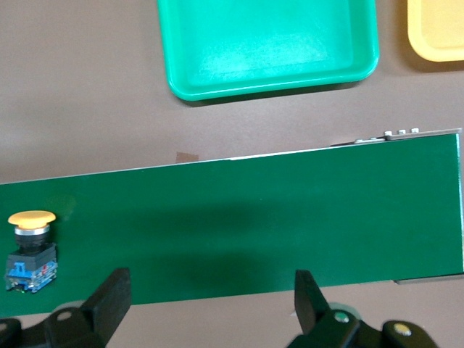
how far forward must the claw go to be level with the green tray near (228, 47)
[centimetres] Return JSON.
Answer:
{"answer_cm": 21.3}
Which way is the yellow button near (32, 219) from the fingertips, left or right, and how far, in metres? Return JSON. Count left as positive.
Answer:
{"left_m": 0.197}
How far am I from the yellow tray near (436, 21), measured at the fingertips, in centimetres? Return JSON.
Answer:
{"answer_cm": 40.1}
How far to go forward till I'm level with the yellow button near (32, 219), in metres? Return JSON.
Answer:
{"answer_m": 0.127}
